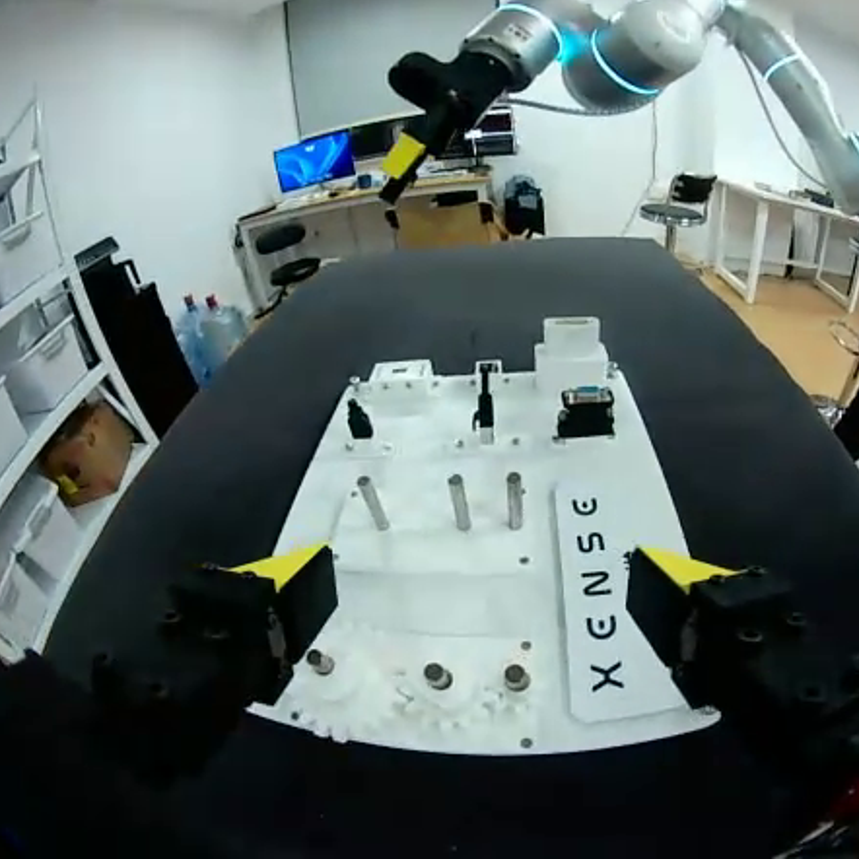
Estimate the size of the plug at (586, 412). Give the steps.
Actual size ≈ 3.6 cm
Edge pixels: (560, 412), (613, 412)
Size in the image = 613 - 560 = 53 px
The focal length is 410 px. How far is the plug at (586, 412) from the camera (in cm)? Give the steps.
Depth = focal length * actual size / size in the image = 410 * 3.6 / 53 = 27.8 cm
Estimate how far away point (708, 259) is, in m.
2.600
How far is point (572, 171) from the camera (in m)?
2.628
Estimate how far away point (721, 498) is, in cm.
23.1
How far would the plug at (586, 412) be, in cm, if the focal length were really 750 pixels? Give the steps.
Depth = focal length * actual size / size in the image = 750 * 3.6 / 53 = 50.9 cm
